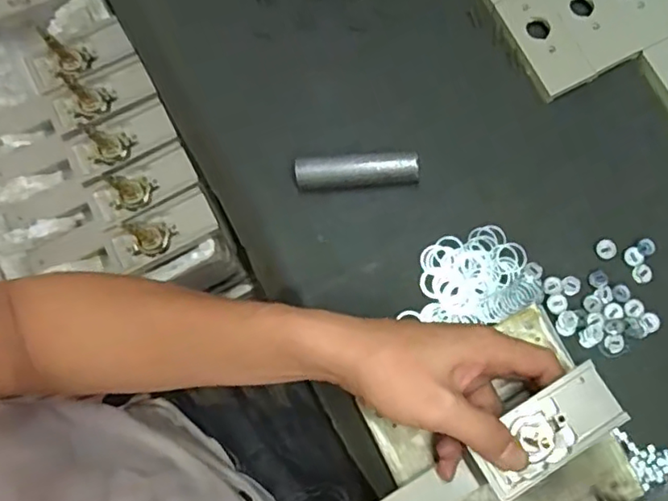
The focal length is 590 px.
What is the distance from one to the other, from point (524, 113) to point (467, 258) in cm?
13.0

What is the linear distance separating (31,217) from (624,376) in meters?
0.543

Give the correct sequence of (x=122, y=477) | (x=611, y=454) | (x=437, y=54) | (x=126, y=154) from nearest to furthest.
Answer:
(x=611, y=454) → (x=122, y=477) → (x=437, y=54) → (x=126, y=154)

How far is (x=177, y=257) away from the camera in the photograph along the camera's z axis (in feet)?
1.781

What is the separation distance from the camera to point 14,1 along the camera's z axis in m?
0.622

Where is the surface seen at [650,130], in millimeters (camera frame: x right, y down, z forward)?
(252, -97, 446)

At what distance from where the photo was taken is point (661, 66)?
1.485 feet

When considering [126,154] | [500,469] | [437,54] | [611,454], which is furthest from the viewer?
[126,154]

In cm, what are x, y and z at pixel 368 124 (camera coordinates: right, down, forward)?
(2.9, -10.1, 47.9)

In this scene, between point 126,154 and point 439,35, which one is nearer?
point 439,35

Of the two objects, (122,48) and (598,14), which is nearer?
(598,14)

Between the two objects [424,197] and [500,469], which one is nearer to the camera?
[500,469]

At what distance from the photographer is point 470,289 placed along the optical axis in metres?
0.439

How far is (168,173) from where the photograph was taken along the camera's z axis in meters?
0.554

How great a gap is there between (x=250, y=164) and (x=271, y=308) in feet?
0.522

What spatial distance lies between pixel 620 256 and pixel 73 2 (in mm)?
561

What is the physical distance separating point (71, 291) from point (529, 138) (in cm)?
34.9

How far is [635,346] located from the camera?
1.359 ft

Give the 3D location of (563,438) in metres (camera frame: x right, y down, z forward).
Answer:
(0.140, 0.115, 0.342)

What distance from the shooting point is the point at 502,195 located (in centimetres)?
45.4

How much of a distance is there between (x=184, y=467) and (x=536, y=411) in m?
0.287

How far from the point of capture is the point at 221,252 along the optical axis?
56.2cm

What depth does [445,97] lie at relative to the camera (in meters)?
0.482
